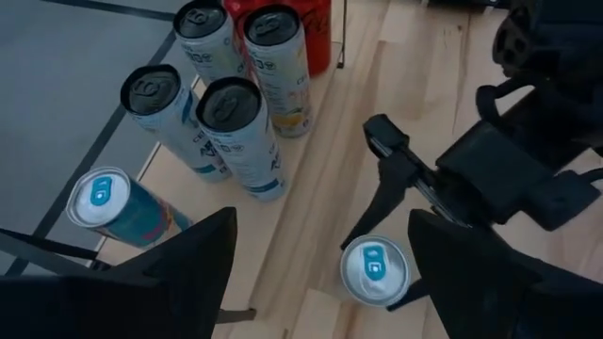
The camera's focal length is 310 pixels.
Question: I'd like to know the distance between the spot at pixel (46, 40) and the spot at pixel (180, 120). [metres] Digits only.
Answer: 2.652

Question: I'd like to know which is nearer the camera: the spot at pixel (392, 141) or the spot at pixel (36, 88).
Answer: spot at pixel (392, 141)

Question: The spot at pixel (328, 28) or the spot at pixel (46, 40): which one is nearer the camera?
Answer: spot at pixel (328, 28)

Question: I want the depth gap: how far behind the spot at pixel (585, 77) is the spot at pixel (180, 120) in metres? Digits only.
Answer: 0.099

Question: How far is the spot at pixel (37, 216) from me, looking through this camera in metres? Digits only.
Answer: 1.479

